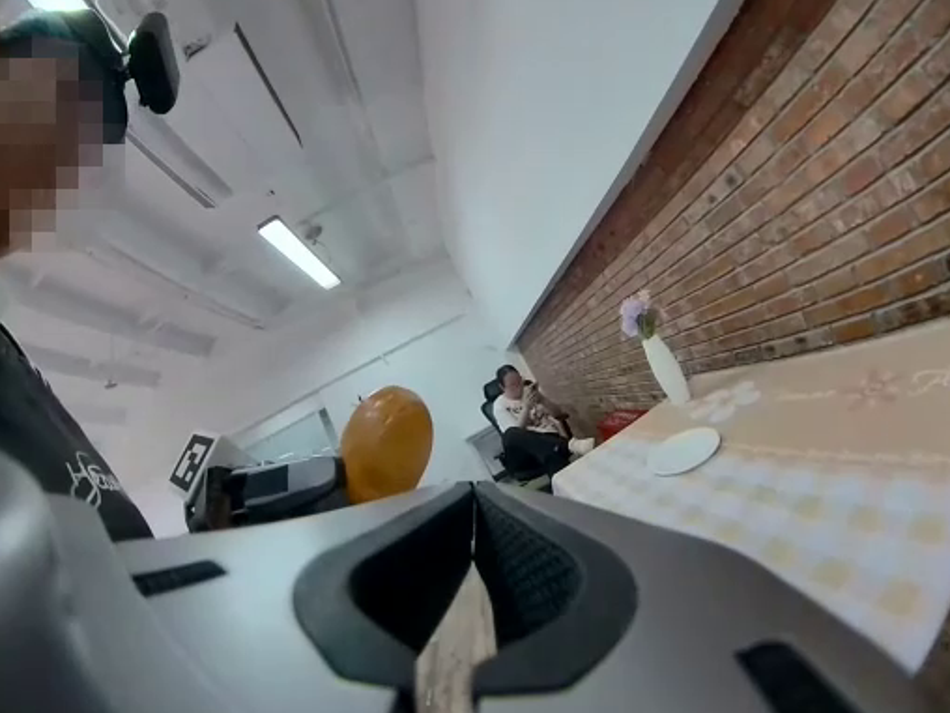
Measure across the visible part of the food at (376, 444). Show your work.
True size ≈ 6.5 cm
Endpoints: (340, 450), (432, 435)
Apparent size = √((432 − 340)² + (450 − 435)²) = 93 px
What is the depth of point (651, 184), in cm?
78.2
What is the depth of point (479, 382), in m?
3.582
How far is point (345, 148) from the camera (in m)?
1.893
